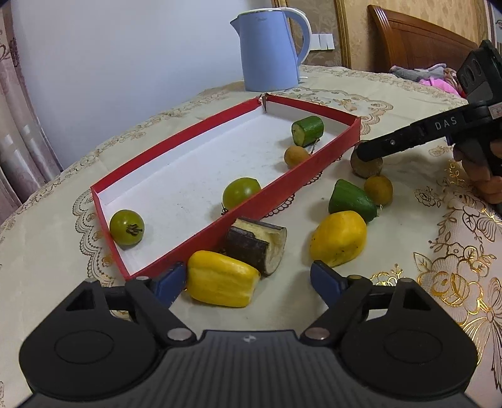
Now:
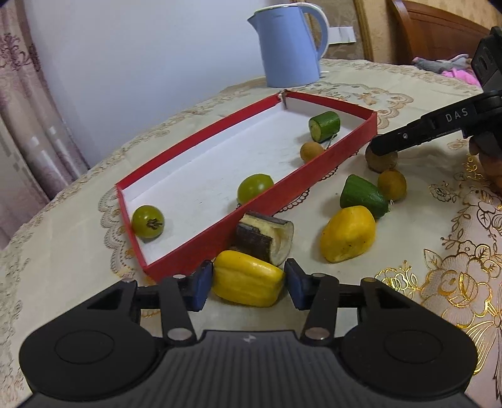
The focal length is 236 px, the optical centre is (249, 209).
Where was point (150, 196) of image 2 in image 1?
[127, 200]
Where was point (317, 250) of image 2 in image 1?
[307, 255]
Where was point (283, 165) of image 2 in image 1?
[266, 169]
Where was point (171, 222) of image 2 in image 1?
[151, 228]
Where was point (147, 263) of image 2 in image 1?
[130, 271]
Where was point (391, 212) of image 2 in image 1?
[379, 216]
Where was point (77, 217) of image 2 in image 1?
[51, 221]
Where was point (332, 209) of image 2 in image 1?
[320, 214]
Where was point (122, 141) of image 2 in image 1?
[97, 143]
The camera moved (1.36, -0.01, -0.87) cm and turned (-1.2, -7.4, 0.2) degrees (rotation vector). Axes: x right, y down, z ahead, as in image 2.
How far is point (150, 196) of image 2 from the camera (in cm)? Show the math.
Same point in image 1: (127, 200)
Lens distortion: too large to triangulate
Estimated depth ≈ 29.3 cm
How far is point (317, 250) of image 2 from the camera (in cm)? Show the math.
Same point in image 1: (307, 255)
Lens distortion: small
Corrected for the turn = (307, 255) rotated by (1.2, 7.4, -0.2) degrees = (340, 251)
Parallax in x = 340 - 317 = 23 px
Pixels from centre = 340 - 249 = 91 px
Depth = (focal length × move right - pixels from centre × move ahead) / parallax = (236 × 1.36 - 91 × (-0.87)) / 23 = (320.96 - (-79.17)) / 23 = 400.13 / 23 = 17.4 cm
